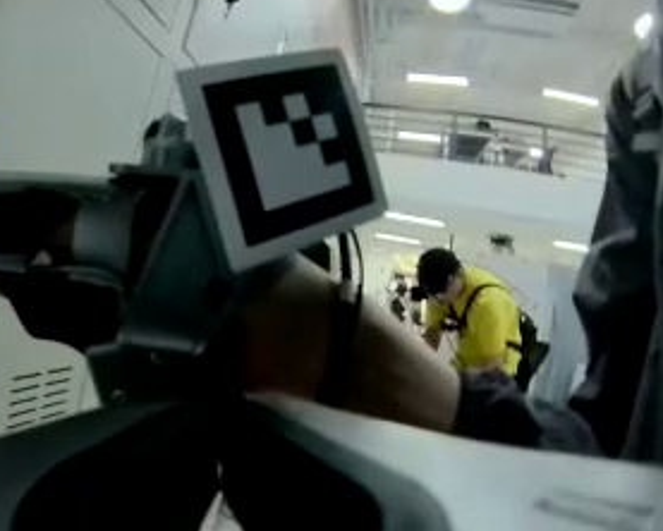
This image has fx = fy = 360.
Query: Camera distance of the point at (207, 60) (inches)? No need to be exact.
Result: around 15in
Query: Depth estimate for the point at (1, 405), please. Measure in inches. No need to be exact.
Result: around 7in
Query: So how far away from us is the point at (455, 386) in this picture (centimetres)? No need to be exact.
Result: around 19cm
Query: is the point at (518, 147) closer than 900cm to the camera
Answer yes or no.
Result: yes
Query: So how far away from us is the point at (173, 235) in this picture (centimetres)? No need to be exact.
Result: around 10cm
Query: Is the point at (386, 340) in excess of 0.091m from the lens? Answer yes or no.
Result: yes
